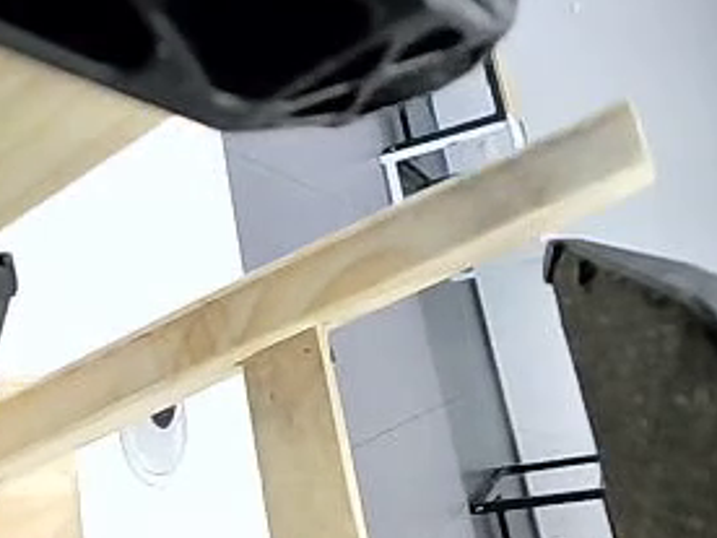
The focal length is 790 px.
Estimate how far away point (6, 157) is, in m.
0.08
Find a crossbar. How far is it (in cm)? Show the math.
Pixel: (341, 276)
Edges: (280, 260), (311, 328)
Span in pixels = √((311 − 280)² + (328 − 260)²) = 75 px
True span ≈ 1.4 cm
Depth = focal length × true span ÷ span in pixels = 790 × 1.4 ÷ 75 = 14.7 cm
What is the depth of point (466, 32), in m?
0.07
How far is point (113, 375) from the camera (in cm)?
15.9
